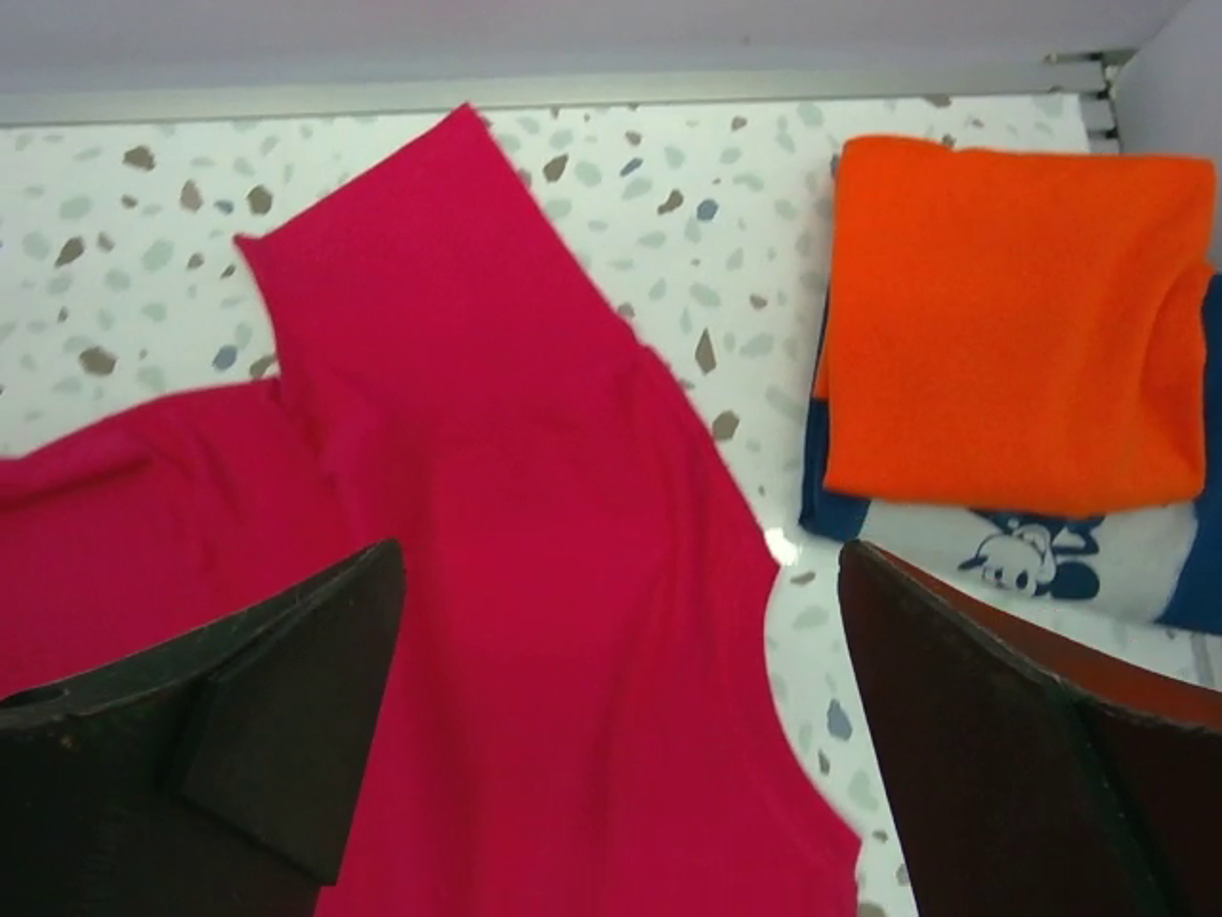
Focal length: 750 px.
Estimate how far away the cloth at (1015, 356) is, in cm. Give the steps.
Actual size: about 19.0 cm
Endpoints: (1005, 506), (1030, 156)
Size in pixels = sqrt((1030 - 1005)^2 + (506 - 156)^2) = 351 px
Distance = focal length * actual size / size in pixels = 750 * 19.0 / 351 = 40.6 cm
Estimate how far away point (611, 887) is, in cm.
37.8
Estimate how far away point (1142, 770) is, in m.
0.06
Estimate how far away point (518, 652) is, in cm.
39.7
